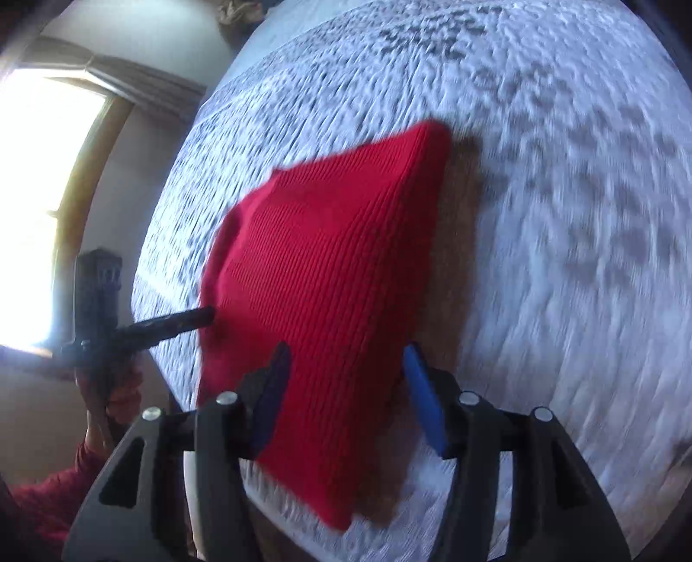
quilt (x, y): 562,215
